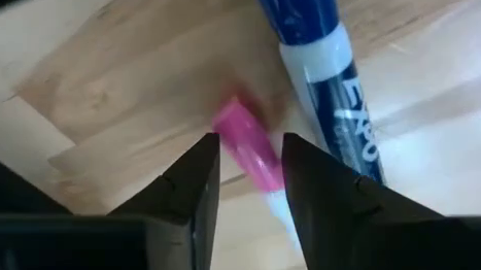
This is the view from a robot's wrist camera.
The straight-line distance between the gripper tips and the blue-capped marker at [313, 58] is 4.4 cm.
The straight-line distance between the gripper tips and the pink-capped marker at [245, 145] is 0.5 cm.
